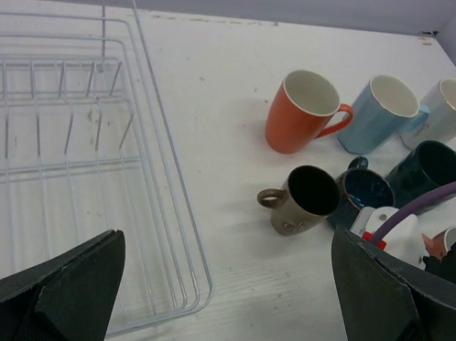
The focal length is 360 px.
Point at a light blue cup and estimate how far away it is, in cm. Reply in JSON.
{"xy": [386, 108], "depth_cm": 48.1}
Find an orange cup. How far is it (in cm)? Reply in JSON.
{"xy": [307, 100], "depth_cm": 50.2}
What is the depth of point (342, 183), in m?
0.458
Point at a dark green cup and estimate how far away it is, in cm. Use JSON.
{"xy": [433, 165], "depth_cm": 53.2}
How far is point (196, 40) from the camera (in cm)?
60.1
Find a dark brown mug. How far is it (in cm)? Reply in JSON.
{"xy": [307, 197], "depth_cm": 44.8}
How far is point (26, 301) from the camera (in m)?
0.087
